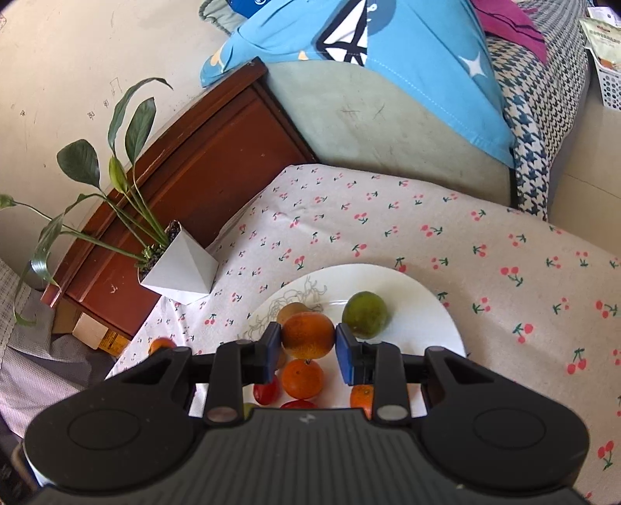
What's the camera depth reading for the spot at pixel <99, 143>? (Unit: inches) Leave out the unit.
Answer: 22.5
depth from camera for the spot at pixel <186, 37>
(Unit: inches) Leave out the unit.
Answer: 21.7
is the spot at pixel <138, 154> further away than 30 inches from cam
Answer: No
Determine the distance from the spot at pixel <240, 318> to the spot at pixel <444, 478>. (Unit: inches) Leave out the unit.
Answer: 11.0
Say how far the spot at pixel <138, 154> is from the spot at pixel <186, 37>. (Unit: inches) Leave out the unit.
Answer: 21.6
